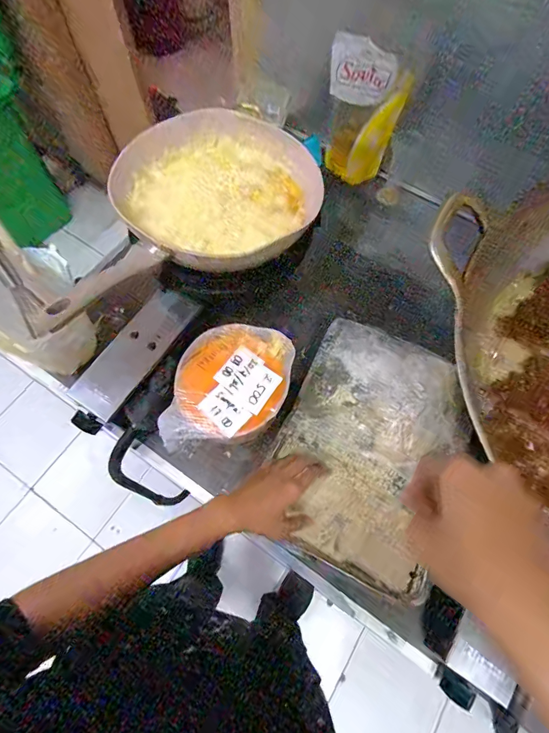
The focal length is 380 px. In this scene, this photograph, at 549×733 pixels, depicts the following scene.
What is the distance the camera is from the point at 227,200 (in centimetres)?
61.1

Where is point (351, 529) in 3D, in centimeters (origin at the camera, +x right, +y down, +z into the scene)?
(11.3, 23.8, 55.6)

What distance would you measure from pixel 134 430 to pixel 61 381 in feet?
0.54

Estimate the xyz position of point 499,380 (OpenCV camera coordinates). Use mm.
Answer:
(269, 16, 453)

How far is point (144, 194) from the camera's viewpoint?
2.028ft

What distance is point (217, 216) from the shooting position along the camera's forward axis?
0.60 m

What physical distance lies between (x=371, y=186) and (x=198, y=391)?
0.66 m

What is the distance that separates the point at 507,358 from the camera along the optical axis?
1.518 feet

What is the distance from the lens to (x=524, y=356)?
46.5 cm

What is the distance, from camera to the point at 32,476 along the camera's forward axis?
76.9cm

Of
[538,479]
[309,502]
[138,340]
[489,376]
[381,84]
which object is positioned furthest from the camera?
[381,84]

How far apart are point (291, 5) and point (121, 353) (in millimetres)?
830

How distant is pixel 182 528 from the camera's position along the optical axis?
1.376 feet

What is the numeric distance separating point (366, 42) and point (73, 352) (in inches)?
28.85

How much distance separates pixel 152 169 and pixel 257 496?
528mm

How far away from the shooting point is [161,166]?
0.61 meters

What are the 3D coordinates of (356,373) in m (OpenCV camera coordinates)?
(0.137, 0.011, 0.631)

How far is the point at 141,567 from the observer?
0.39 m

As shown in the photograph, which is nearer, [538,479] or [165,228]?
[538,479]

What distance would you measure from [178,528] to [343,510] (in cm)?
26.1

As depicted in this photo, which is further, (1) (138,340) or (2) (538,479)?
(1) (138,340)

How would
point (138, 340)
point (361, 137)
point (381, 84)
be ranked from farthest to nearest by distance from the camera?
point (361, 137) → point (381, 84) → point (138, 340)

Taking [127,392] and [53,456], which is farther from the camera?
[53,456]
